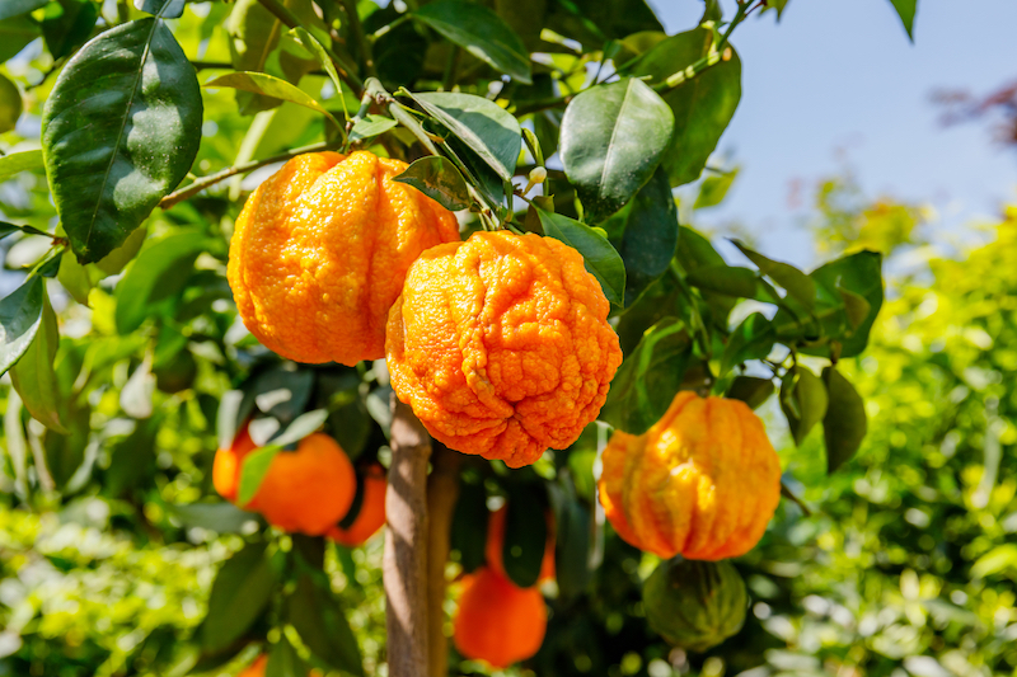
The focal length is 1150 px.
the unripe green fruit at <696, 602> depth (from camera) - 575 mm
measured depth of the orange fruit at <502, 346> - 379 mm
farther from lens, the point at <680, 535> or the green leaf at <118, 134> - the point at <680, 535>
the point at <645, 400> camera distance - 518 mm
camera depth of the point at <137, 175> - 388 mm
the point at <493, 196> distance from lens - 407 mm
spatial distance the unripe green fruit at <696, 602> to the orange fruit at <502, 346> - 253 mm
